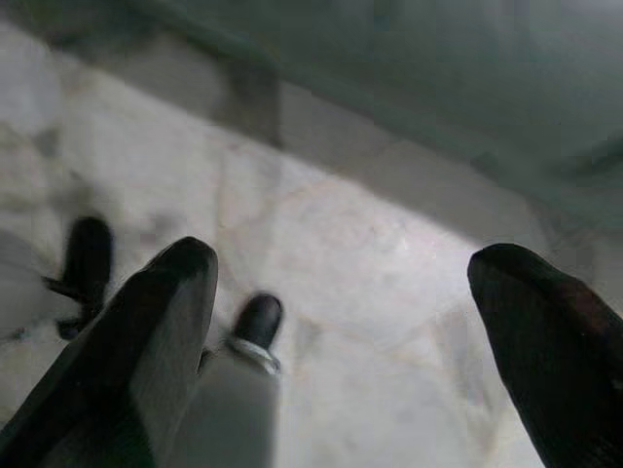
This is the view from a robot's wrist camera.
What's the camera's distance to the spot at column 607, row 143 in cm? 29.0 cm
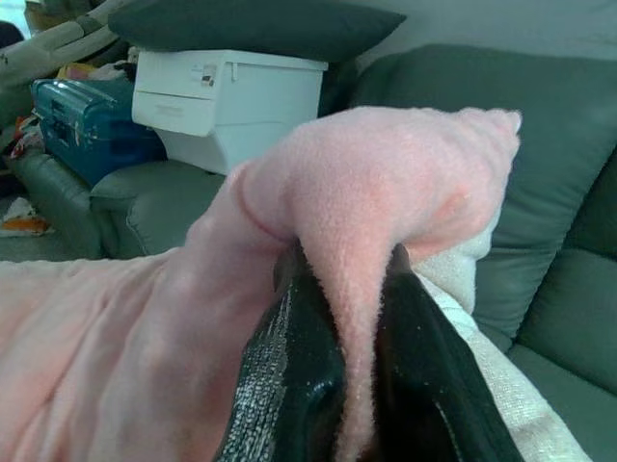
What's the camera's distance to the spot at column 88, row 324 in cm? 18.6 cm
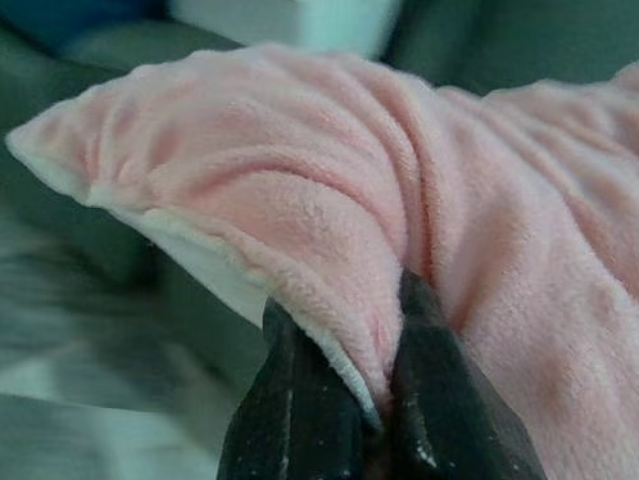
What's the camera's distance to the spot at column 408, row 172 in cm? 10.7 cm
